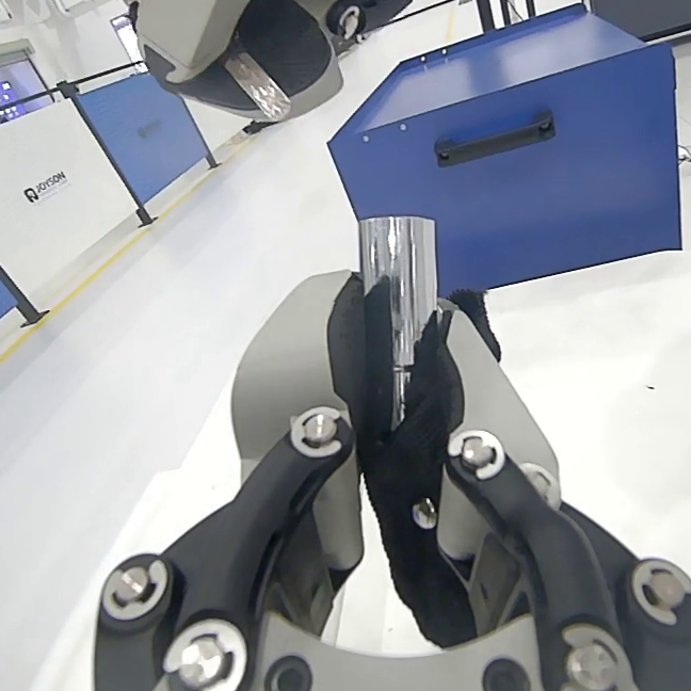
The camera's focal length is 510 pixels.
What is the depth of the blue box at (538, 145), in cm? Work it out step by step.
Physical span ≈ 40.4 cm
Edges: (344, 187), (677, 116)
Apparent span = √((677 − 344)² + (187 − 116)²) = 340 px
Distance from the camera = focal length × physical span ÷ apparent span = 510 × 40.4 ÷ 340 = 60.6 cm
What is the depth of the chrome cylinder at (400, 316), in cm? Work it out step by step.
Physical span ≈ 4.1 cm
Edges: (396, 215), (404, 384)
Apparent span = √((404 − 396)² + (384 − 215)²) = 169 px
Distance from the camera = focal length × physical span ÷ apparent span = 510 × 4.1 ÷ 169 = 12.4 cm
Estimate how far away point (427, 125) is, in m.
0.611
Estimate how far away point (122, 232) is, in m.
4.194
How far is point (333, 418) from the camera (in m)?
0.090
